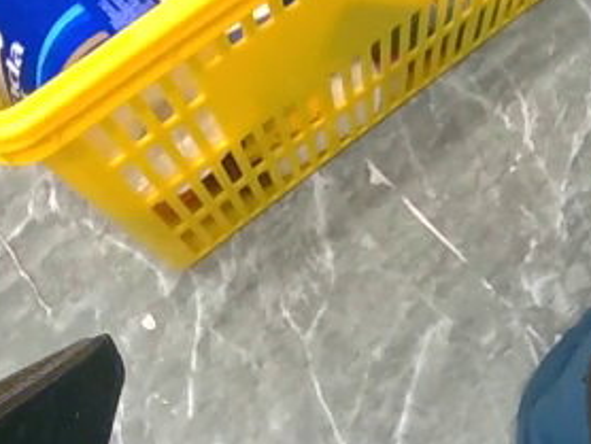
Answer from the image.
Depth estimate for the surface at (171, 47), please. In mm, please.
345 millimetres
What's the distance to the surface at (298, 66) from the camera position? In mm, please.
440 millimetres
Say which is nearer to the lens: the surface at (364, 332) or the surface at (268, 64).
the surface at (268, 64)
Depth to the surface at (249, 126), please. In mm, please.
453 millimetres
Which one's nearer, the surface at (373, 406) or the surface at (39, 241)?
the surface at (373, 406)
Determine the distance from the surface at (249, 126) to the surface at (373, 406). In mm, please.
181 millimetres
